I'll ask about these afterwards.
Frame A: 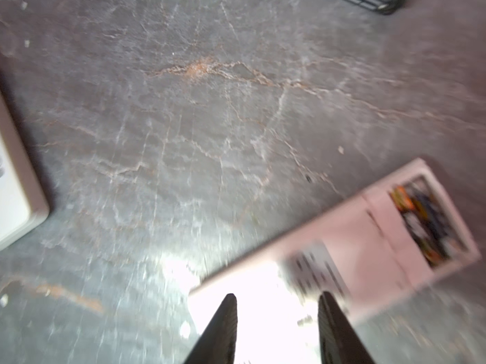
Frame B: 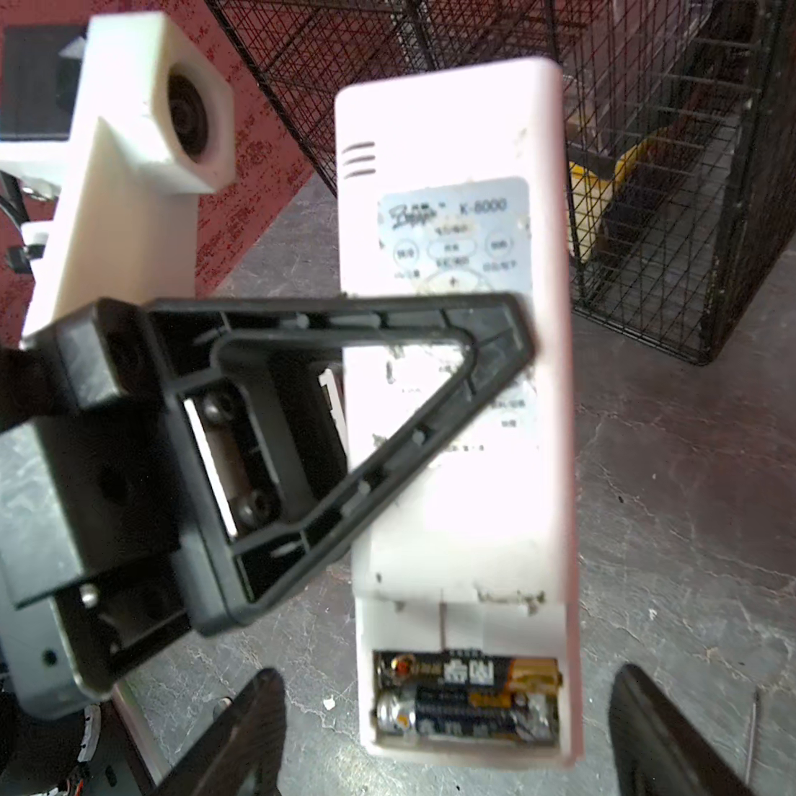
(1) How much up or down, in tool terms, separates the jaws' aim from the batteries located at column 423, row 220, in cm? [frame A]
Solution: 1.2 up
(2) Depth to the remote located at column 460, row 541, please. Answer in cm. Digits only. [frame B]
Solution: 11.1
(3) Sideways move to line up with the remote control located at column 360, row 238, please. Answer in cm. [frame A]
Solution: 4.7 to the right
